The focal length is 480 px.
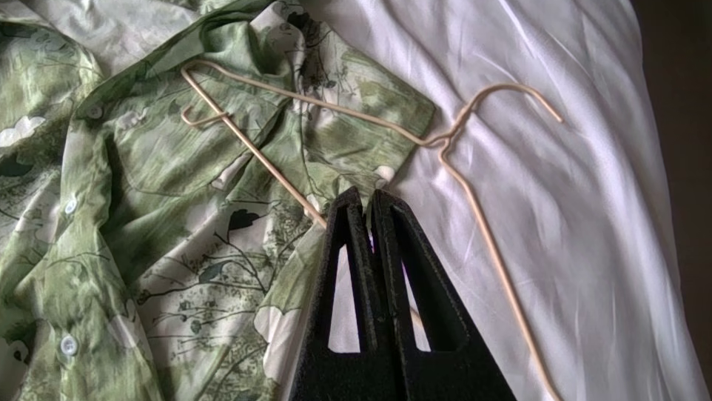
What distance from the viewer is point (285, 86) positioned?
401 mm

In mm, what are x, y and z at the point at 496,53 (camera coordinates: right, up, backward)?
(127, 133, -441)

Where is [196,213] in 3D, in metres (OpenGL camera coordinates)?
(-0.120, -0.010, -0.347)

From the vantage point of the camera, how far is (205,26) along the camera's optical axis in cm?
40.4

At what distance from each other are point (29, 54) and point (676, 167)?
4.139 ft

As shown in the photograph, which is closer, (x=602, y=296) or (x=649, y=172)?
(x=602, y=296)

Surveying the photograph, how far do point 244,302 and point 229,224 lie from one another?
0.06 m

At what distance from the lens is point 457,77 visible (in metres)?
0.43

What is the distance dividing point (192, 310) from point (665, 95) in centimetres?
132.5

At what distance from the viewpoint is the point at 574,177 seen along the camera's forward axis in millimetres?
377

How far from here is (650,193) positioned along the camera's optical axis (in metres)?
0.39

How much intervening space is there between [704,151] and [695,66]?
0.28 m

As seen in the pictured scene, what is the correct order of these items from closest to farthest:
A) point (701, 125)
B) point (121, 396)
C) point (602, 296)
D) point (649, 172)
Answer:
point (121, 396) → point (602, 296) → point (649, 172) → point (701, 125)

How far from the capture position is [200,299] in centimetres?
31.5

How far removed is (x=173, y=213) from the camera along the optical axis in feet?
1.11

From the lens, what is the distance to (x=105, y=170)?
36.0cm

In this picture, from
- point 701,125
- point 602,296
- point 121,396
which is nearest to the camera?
point 121,396

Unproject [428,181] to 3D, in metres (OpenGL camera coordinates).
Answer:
(0.055, 0.015, -0.374)

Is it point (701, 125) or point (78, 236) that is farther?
point (701, 125)

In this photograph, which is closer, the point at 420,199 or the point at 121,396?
the point at 121,396

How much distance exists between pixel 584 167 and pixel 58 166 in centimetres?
42.1

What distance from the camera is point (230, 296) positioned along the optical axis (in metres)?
0.32

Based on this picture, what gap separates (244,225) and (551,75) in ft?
0.97
